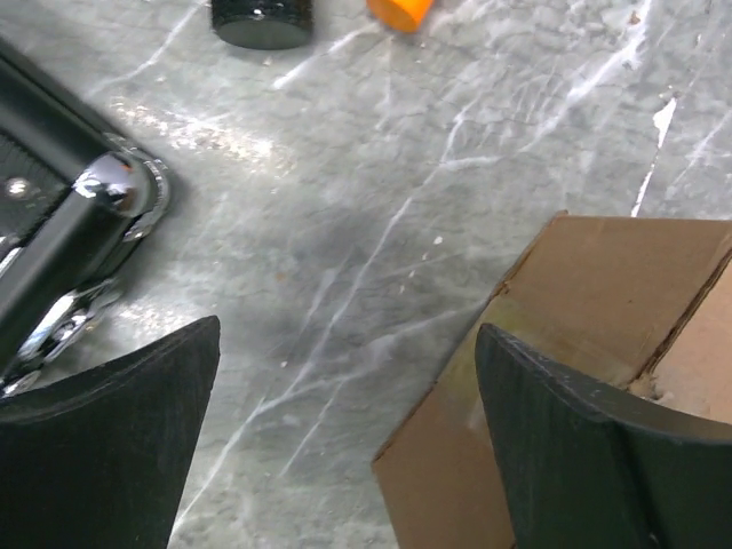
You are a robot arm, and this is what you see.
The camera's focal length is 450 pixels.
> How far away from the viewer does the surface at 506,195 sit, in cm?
Approx. 22.1 centimetres.
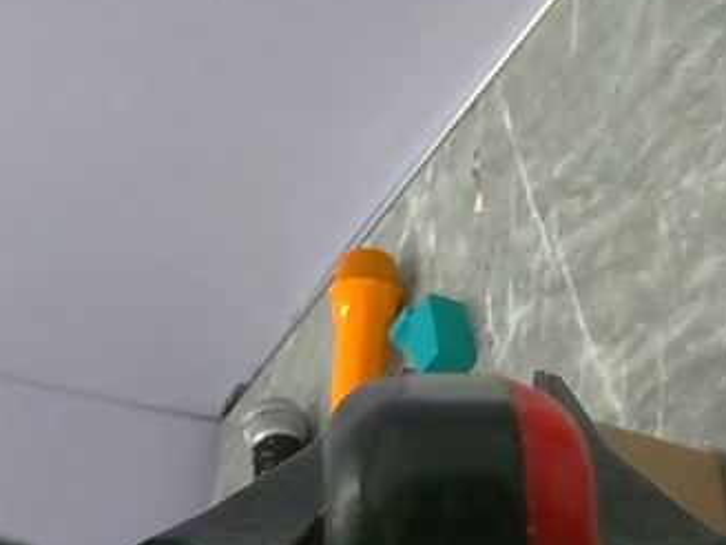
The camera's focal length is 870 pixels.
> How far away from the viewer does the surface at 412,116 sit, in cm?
Approx. 66.9 centimetres.
